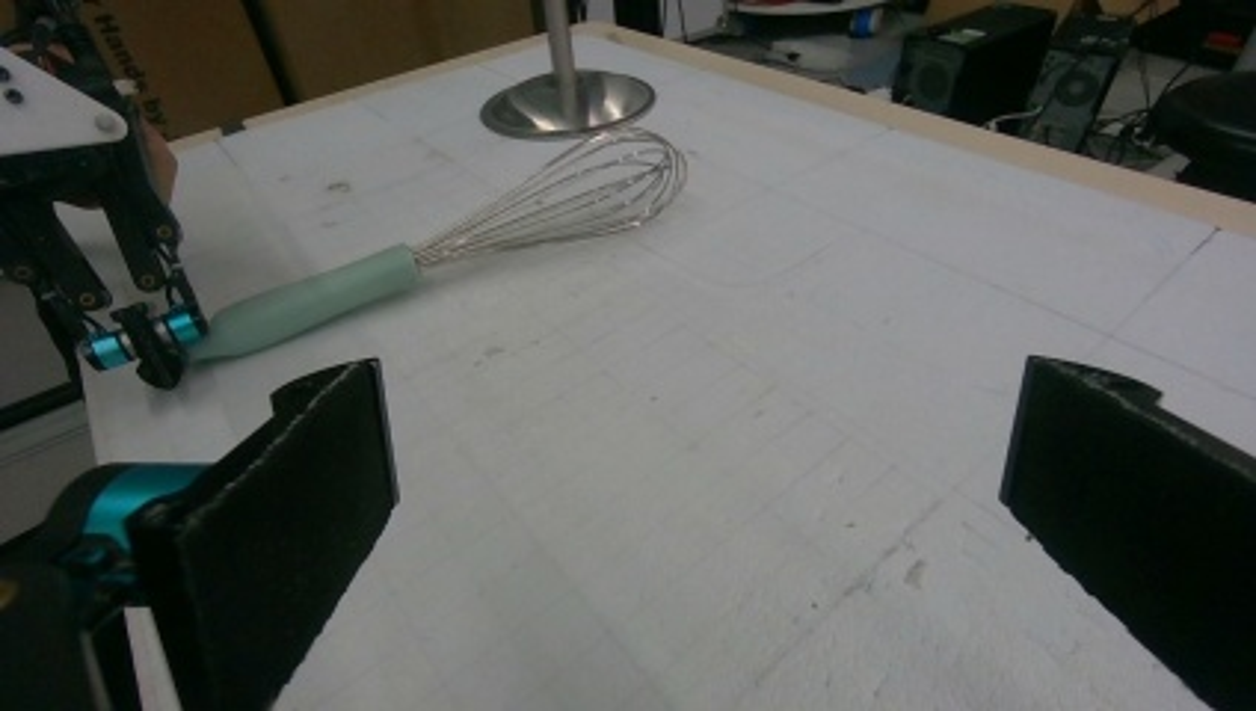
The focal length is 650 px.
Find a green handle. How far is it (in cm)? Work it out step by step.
Location: (276, 315)
Edge pixels: (191, 349), (414, 260)
Apparent size = √((414 - 191)² + (349 - 260)²) = 240 px
Real size ≈ 11.2 cm
Distance = focal length × real size / apparent size = 650 × 11.2 / 240 = 30.3 cm
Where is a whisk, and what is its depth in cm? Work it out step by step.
Location: (602, 188)
Edge pixels: (222, 309), (681, 159)
Apparent size = √((681 - 222)² + (309 - 159)²) = 483 px
Real size ≈ 28.5 cm
Distance = focal length × real size / apparent size = 650 × 28.5 / 483 = 38.4 cm
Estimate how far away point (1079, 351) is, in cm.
27.7
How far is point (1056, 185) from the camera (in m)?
0.384
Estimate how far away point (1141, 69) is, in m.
2.037
